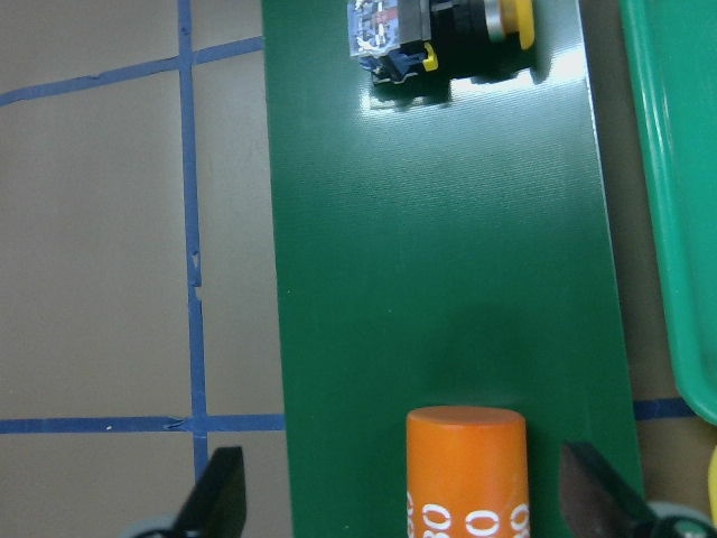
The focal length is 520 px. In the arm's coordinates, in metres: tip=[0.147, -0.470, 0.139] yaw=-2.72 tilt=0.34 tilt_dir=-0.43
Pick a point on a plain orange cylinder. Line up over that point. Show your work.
Plain orange cylinder: at (466, 451)
Going straight down, the gripper lands at: (418, 433)
Gap right in the image ≈ 0.019 m
Gap up in the image ≈ -0.005 m
Image right, in the arm's axes = (cos(yaw), sin(yaw)) = (cos(-2.72), sin(-2.72)) = (-0.912, -0.409)
Image up, in the arm's axes = (-sin(yaw), cos(yaw)) = (0.409, -0.912)
Move = gap right × image right + gap up × image up = 0.019 × (-0.912, -0.409) + (-0.005) × (0.409, -0.912) = (-0.019, -0.003) m
Goal = tip + move = (0.147, -0.470) + (-0.019, -0.003) = (0.128, -0.473) m
Length of the move = √((-0.019)² + (-0.003)²) = 0.019 m
Lined up to begin with (within 0.02 m)? 0.019 < 0.02, so yes
